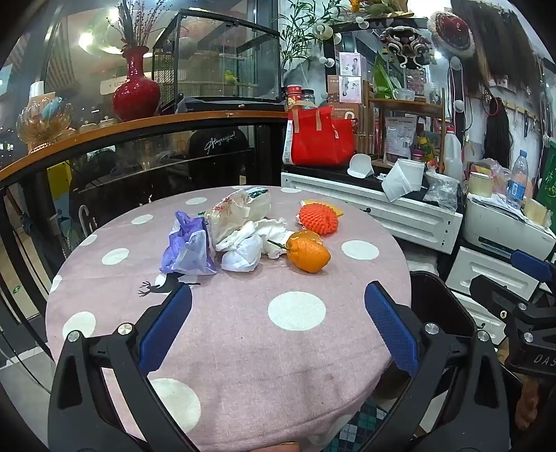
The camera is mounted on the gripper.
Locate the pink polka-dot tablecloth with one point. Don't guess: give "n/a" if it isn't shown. (x=243, y=347)
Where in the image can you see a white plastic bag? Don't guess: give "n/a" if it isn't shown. (x=240, y=208)
